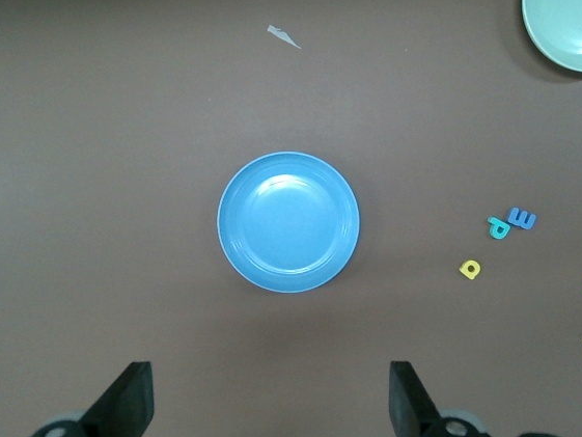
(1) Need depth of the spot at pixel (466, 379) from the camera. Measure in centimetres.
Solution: About 59.4 centimeters from the camera.
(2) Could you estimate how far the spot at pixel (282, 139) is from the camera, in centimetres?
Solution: I'd estimate 57.5 centimeters.
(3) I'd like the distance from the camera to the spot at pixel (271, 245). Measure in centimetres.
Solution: 57.9 centimeters or so.
